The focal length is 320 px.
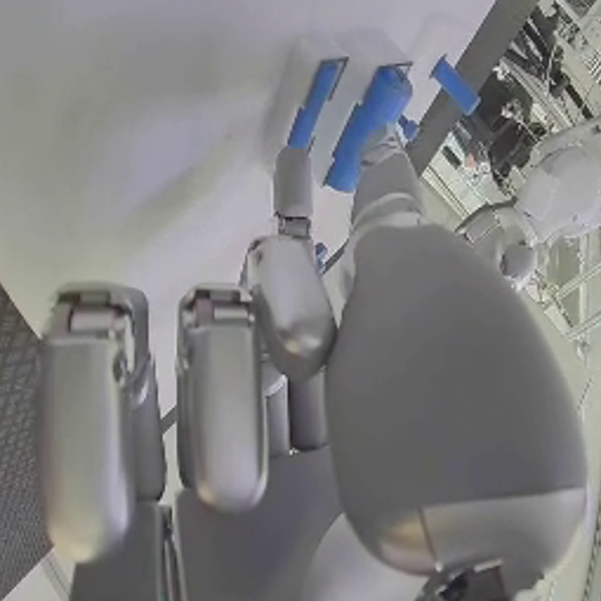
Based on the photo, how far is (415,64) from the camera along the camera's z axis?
0.626ft

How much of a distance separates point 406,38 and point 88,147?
0.563ft

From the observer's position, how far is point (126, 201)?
0.10 meters

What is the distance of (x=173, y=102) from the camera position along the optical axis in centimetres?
8.4

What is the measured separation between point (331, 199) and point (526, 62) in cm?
70.2

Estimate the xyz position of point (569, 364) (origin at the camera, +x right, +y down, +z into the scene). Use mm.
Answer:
(1243, 275, 1149)

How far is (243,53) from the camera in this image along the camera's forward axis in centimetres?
8.9

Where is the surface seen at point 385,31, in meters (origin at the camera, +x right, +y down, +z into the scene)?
(0.041, -0.110, 0.135)

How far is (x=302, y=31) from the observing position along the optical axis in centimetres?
9.9

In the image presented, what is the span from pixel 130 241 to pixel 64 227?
31mm

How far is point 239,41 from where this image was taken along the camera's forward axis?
3.31 inches

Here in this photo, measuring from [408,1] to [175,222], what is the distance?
0.475 ft

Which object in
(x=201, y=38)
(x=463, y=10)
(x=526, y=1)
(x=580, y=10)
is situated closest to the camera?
(x=201, y=38)

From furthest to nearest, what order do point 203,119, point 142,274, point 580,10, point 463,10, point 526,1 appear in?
point 580,10, point 526,1, point 463,10, point 142,274, point 203,119

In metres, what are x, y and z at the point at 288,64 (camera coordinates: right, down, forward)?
(-0.006, -0.070, 0.106)

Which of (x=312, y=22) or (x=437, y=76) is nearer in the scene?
(x=312, y=22)

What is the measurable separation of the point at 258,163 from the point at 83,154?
8.4 cm

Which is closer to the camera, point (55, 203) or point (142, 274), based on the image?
point (55, 203)

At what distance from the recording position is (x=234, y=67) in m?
0.09

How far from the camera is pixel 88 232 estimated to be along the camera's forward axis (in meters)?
0.09

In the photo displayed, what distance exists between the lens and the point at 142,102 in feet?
0.25

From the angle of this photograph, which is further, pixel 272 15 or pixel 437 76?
pixel 437 76

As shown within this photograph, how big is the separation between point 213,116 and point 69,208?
0.172 feet
